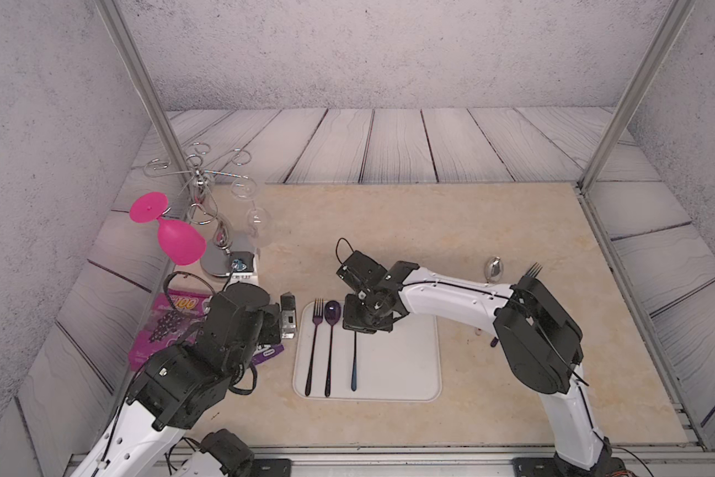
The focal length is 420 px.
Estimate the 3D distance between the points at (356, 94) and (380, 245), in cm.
39.2
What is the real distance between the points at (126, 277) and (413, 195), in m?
0.763
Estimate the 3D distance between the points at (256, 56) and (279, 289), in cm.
55.6
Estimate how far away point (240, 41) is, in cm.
94.4
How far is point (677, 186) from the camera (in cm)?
91.5
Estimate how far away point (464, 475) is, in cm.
75.8
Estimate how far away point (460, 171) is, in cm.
124.2
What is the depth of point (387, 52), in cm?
96.9
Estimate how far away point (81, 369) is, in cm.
79.7
